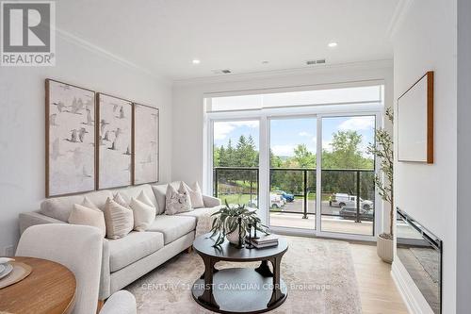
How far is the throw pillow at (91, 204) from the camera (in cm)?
290.6
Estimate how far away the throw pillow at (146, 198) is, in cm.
371.6
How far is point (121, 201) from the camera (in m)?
3.297
